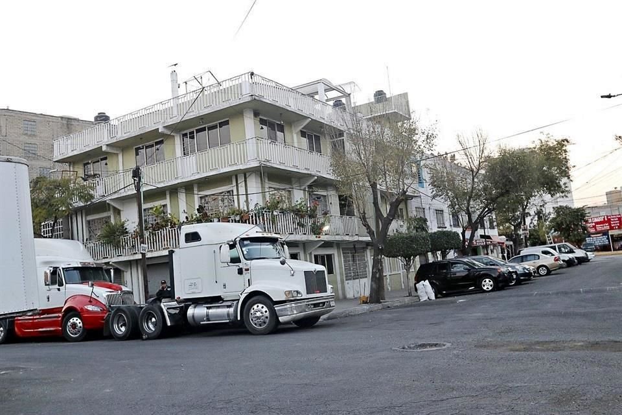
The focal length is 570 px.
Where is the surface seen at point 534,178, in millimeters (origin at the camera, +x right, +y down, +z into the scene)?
(13115, -1689, 33531)

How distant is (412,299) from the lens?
24.0 m

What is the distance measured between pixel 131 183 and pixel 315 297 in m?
15.1

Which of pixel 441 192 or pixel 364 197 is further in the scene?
pixel 441 192

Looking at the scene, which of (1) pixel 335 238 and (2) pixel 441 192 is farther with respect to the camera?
(2) pixel 441 192

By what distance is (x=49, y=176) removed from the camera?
38.8m

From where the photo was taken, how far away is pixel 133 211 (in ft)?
92.5

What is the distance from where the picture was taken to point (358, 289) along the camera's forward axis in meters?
30.0

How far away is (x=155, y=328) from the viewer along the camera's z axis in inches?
634

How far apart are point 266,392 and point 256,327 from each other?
7887mm

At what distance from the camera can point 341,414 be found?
19.0 feet

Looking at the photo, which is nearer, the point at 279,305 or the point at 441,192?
the point at 279,305

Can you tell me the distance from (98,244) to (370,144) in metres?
14.2

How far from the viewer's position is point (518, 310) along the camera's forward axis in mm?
14797

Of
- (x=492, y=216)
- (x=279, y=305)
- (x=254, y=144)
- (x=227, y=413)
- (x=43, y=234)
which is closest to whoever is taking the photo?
(x=227, y=413)

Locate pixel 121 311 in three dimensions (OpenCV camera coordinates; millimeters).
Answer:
(-5500, 3018, 16609)

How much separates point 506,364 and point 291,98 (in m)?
20.0

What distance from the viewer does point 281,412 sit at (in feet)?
19.7

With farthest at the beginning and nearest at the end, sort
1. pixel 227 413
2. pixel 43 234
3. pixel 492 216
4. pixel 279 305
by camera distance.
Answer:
pixel 492 216
pixel 43 234
pixel 279 305
pixel 227 413

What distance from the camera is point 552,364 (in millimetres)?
7297

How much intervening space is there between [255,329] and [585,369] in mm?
9360

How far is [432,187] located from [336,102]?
8.61 m

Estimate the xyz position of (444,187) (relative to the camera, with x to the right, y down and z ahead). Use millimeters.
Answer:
(7919, -1170, 33875)
